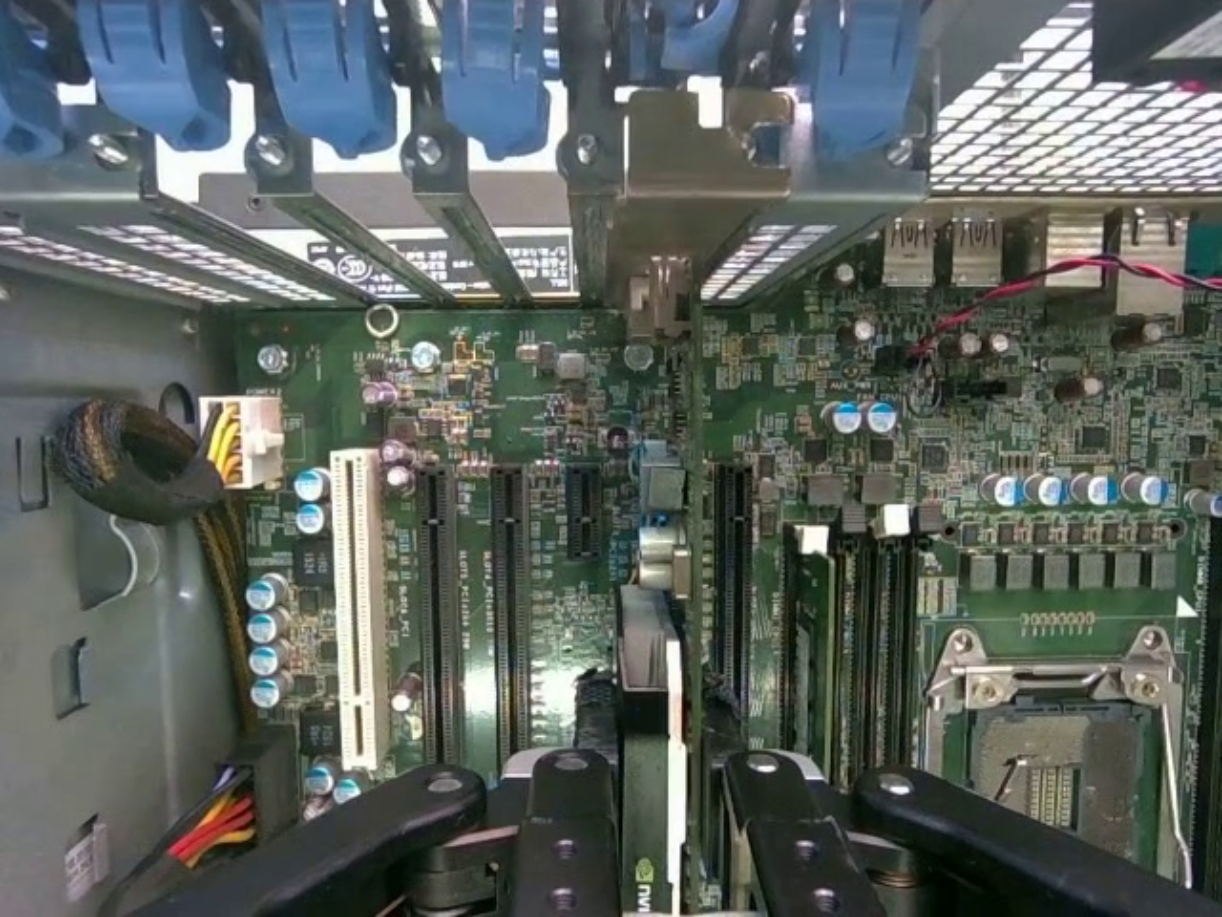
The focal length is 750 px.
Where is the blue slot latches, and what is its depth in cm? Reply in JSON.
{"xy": [325, 75], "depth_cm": 8.2}
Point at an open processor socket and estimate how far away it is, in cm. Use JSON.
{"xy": [1041, 736], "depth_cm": 21.5}
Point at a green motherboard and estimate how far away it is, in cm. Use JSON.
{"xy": [953, 438], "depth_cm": 21.0}
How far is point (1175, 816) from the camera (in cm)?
21.8
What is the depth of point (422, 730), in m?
0.211
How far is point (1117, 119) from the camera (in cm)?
12.5
